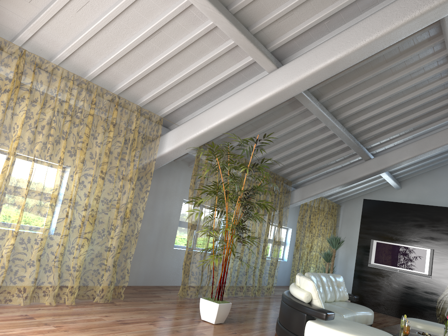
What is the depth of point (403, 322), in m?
5.295
